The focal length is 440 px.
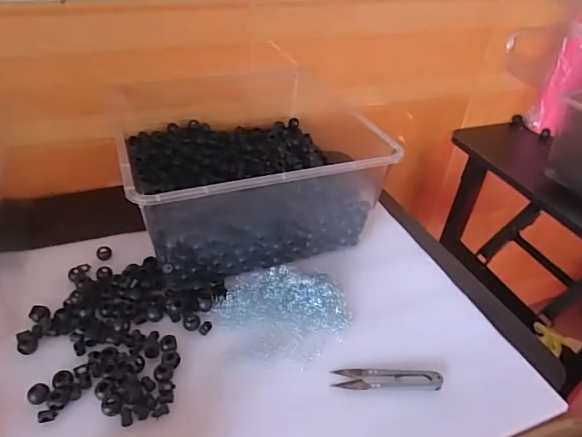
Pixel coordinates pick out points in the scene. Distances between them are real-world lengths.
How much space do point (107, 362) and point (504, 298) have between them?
737 mm

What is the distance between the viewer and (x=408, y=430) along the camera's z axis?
39.0cm

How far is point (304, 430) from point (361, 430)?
1.95 inches

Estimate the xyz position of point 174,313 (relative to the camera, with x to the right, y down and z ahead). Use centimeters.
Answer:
(-12.2, 9.9, 45.5)

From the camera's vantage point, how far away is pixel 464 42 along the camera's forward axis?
0.800 metres

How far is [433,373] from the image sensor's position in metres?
0.422

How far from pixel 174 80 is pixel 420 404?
0.524m

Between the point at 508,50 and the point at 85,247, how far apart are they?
0.777 m

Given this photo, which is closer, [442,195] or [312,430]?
[312,430]

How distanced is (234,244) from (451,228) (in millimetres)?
627

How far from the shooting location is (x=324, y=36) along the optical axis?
2.599 ft

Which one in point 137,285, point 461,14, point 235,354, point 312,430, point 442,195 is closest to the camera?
point 312,430

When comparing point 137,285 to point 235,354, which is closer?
point 235,354

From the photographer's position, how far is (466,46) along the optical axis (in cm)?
80.6

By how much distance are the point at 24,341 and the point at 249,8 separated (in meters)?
0.505

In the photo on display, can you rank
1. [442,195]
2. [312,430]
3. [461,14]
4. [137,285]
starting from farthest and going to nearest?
[442,195], [461,14], [137,285], [312,430]

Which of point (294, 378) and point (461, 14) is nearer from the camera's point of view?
point (294, 378)

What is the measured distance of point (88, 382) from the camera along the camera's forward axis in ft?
1.298

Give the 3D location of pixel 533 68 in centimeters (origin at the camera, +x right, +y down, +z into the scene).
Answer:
(45.8, -28.3, 85.4)

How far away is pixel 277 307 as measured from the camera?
0.478 meters

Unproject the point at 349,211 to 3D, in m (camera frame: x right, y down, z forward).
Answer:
(0.070, -0.008, 0.533)

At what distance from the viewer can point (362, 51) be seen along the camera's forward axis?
0.807 m

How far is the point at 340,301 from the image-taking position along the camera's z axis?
48.9 cm
